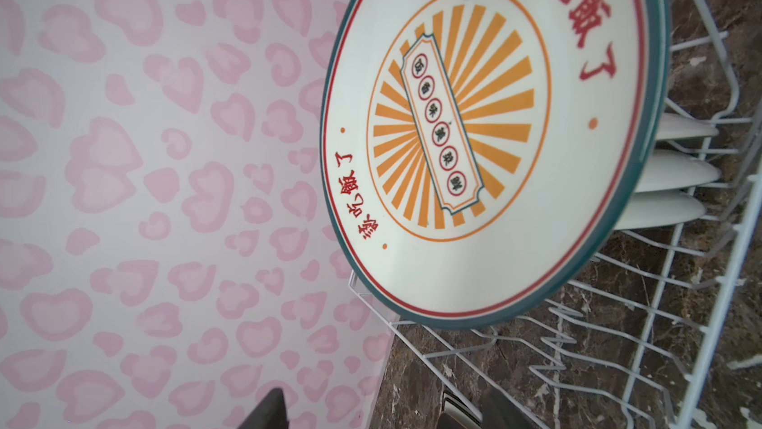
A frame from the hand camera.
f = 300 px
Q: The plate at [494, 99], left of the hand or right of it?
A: Right.
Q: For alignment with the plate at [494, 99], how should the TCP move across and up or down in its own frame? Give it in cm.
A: It's 5.5 centimetres to the right and 7.5 centimetres up.
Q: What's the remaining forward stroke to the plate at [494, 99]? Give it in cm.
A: 9.3 centimetres from the fingertips.
